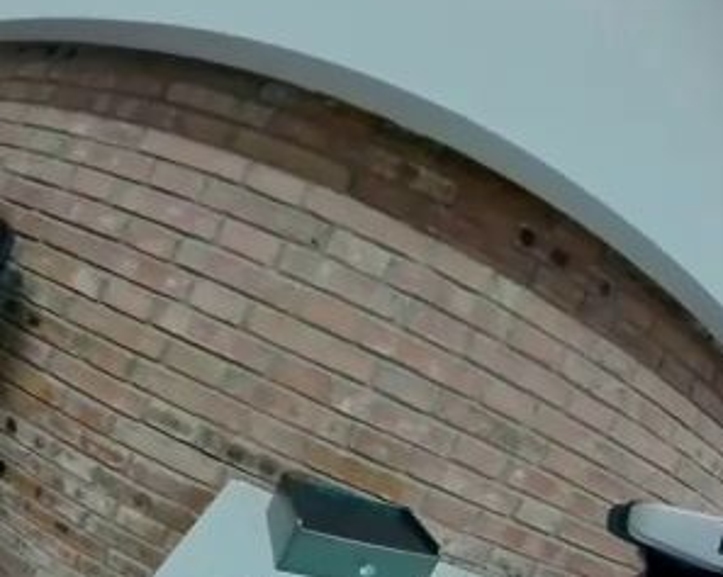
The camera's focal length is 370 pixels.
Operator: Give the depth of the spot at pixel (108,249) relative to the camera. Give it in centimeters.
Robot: 66.0 centimeters
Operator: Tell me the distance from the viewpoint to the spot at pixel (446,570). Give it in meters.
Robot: 0.550 meters
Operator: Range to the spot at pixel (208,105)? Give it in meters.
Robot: 0.715 meters
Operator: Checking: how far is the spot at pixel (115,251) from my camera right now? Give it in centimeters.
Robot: 65.9 centimeters
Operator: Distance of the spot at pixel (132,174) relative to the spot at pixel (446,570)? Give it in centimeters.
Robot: 100.1 centimeters
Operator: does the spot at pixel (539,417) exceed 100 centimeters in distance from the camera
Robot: no
